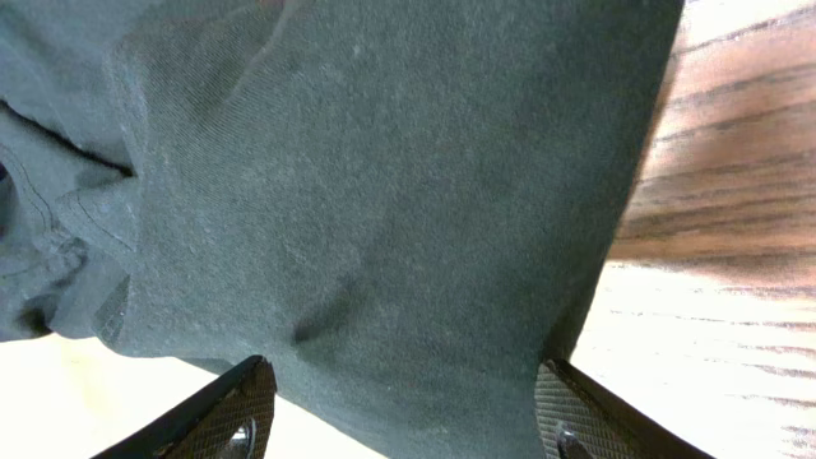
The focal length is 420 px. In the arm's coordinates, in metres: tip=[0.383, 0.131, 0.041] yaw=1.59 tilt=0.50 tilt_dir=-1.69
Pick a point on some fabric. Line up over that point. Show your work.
Fabric: pixel (315, 184)
Going straight down, the gripper lands at: (462, 305)
Error right in the image ≈ -0.051 m
Error up in the image ≈ 0.032 m
Image right, in the arm's axes = (cos(yaw), sin(yaw)) = (cos(1.59), sin(1.59)) = (-0.019, 1.000)
Image up, in the arm's axes = (-sin(yaw), cos(yaw)) = (-1.000, -0.019)
Move = error right · image right + error up · image up = -0.051 · (-0.019, 1.000) + 0.032 · (-1.000, -0.019) = (-0.031, -0.052) m
Goal = tip + move = (0.383, 0.131) + (-0.031, -0.052) = (0.352, 0.079) m
Length of the move = √((-0.031)² + (-0.052)²) = 0.061 m
Lined up before moving (within 0.02 m)? 0.061 ≥ 0.02, so no
